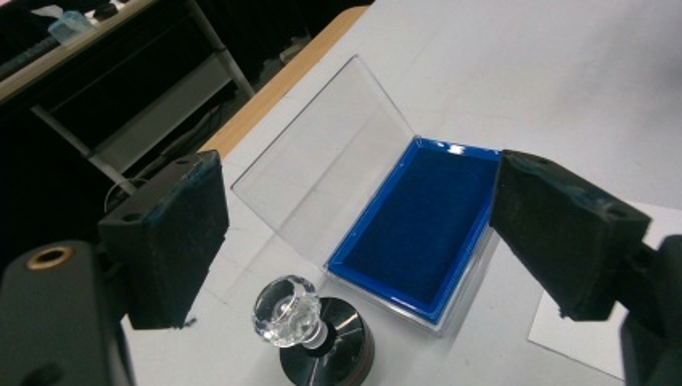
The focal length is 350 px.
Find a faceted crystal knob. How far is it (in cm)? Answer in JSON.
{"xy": [287, 324], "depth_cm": 15.7}
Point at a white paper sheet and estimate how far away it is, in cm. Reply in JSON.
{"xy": [586, 341], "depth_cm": 17.1}
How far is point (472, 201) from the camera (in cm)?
23.2
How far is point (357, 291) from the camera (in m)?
0.234
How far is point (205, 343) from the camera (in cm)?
25.1
